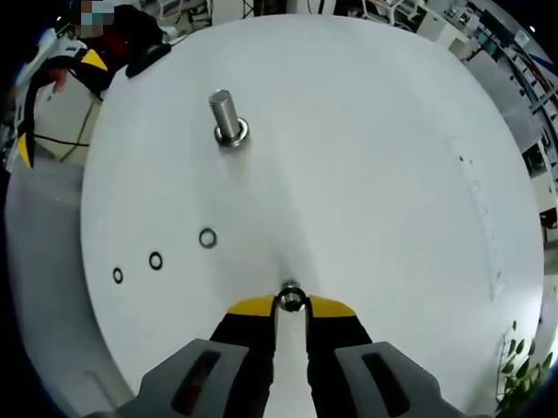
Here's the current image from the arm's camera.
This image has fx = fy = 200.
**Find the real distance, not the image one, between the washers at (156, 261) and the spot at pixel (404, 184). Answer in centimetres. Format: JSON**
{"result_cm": 27.8}

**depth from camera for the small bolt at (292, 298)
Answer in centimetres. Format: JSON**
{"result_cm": 11.5}

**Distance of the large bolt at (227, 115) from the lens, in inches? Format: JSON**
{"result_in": 5.8}

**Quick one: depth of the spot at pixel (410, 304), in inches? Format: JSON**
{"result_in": 6.1}

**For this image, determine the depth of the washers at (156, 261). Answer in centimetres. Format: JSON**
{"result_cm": 16.5}

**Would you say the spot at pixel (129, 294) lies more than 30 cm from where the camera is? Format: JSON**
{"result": false}

